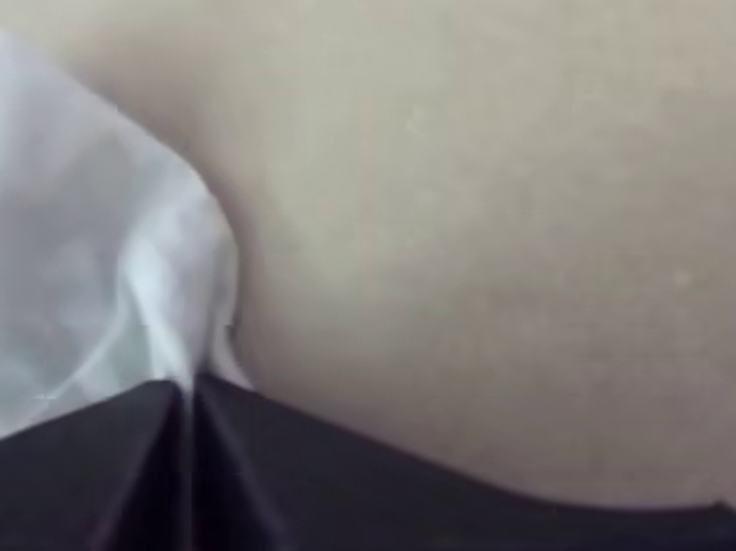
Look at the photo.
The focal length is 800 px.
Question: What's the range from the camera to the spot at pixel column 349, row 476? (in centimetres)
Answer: Depth: 6.4 cm.

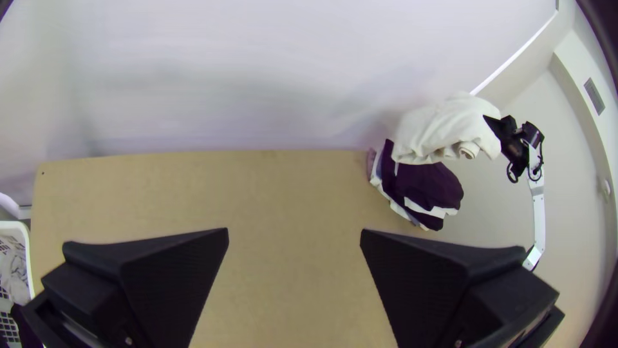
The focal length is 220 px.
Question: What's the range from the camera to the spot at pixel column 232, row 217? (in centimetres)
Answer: Depth: 42.9 cm.

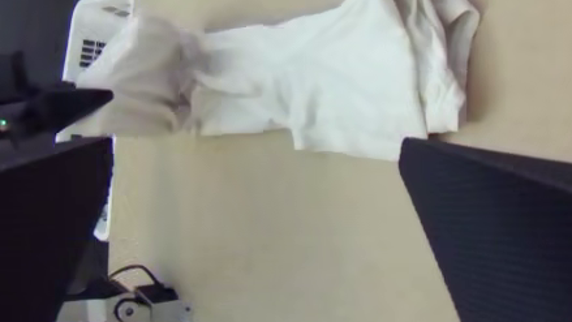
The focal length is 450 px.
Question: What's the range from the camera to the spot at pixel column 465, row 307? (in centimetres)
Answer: Depth: 8.6 cm.

